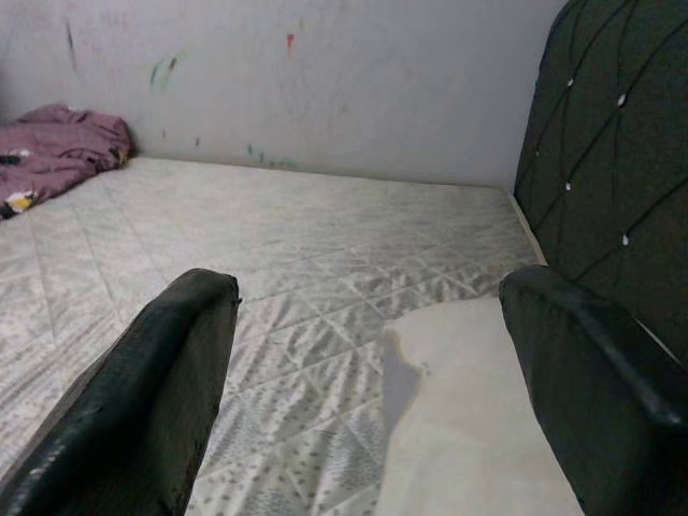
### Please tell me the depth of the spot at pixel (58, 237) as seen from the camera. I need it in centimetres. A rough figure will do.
The spot at pixel (58, 237) sits about 96 cm away.

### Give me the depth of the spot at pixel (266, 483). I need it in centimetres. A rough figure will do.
The spot at pixel (266, 483) sits about 48 cm away.

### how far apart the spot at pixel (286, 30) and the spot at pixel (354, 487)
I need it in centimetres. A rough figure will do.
Roughly 117 cm.

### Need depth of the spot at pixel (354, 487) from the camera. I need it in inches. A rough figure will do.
Around 19 in.

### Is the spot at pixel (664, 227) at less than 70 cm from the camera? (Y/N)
Y

